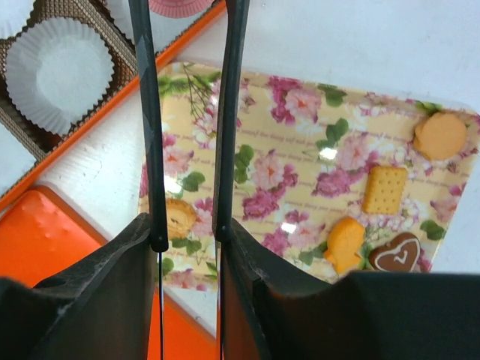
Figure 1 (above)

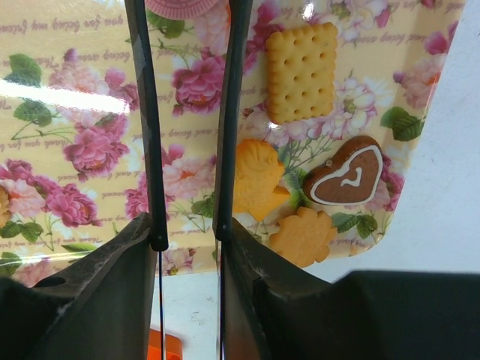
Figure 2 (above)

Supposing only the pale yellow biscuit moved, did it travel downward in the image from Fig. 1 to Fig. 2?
no
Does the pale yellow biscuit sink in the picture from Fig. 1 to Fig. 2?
no
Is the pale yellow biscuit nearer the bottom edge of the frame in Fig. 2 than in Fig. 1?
no
